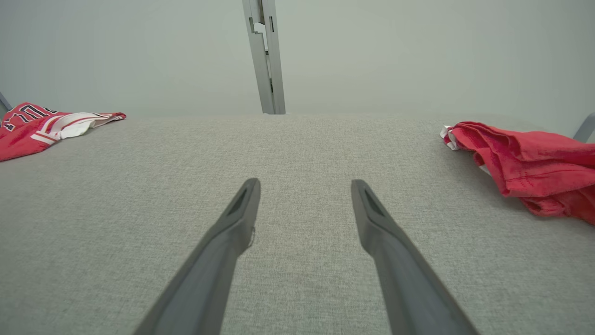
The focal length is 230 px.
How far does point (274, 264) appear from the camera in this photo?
179mm

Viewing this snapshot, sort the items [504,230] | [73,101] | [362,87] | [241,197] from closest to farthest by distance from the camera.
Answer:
[241,197] → [504,230] → [362,87] → [73,101]

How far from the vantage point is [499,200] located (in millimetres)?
216

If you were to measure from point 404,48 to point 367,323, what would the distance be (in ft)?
2.110

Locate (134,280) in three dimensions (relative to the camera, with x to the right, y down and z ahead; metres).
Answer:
(-0.128, 0.090, 0.176)

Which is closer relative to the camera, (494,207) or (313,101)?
(494,207)

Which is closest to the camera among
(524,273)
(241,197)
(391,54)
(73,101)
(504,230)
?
(241,197)

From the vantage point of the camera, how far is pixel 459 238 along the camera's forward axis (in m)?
0.186

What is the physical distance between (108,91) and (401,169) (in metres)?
0.920

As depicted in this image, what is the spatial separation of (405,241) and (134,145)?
1.296ft

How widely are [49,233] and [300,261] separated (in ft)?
0.839

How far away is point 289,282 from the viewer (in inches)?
6.59

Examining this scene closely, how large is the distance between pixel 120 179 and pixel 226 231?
275mm

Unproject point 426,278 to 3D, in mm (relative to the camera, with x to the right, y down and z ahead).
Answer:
(35, 30, 61)

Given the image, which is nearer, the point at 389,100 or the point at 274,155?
the point at 274,155

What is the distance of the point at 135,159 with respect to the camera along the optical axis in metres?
0.310

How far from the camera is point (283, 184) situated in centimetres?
24.7

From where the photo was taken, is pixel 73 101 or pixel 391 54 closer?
pixel 391 54

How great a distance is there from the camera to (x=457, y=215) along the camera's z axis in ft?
0.671

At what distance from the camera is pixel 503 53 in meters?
0.566

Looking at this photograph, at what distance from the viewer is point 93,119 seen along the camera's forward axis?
0.430m

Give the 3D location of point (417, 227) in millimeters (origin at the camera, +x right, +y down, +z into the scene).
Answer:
(104, 53, 196)

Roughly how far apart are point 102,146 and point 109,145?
0.013m
